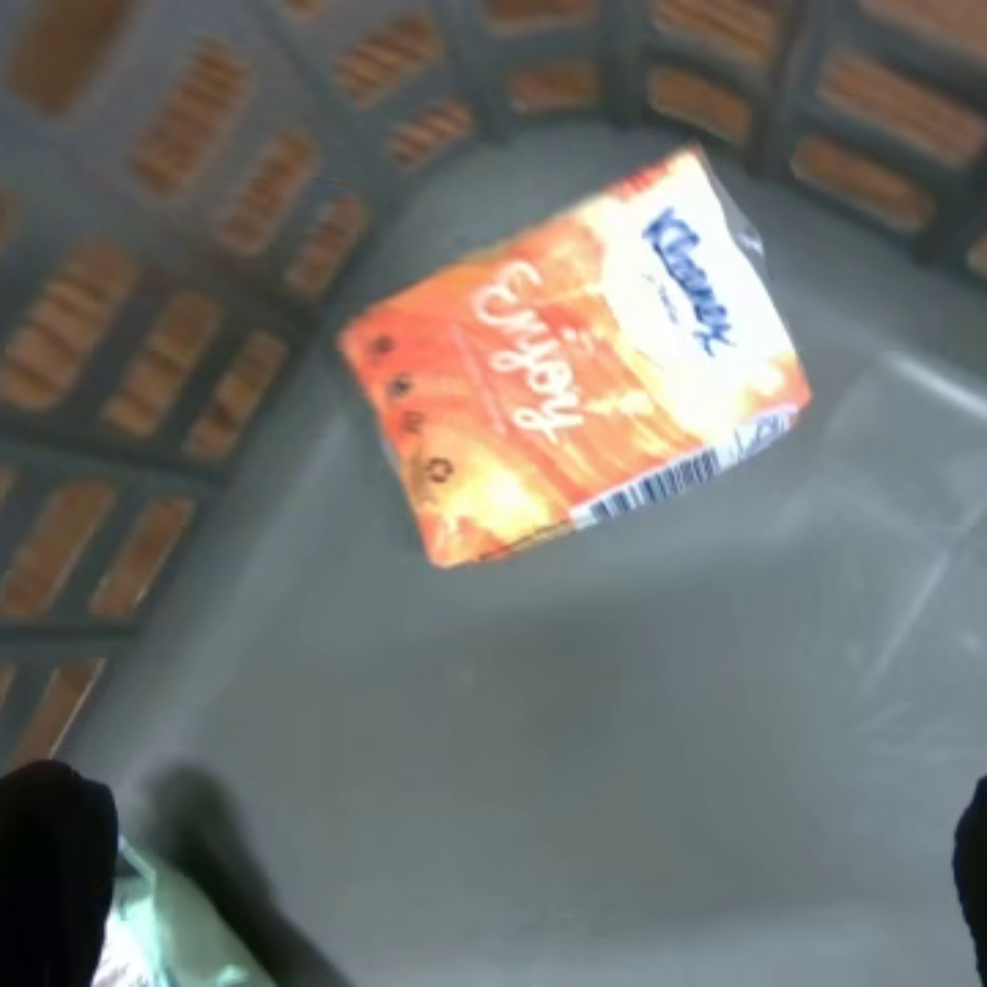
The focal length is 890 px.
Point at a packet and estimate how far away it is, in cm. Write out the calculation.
Location: (577, 371)
Opposite edges: (395, 463), (764, 281)
Size in the image = √((764 - 395)² + (463 - 281)²) = 411 px
Physical size ≈ 7.5 cm
Depth = focal length × physical size / size in the image = 890 × 7.5 / 411 = 16.2 cm
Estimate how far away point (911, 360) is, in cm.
17.4
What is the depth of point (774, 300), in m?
0.18
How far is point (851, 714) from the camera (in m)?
0.17
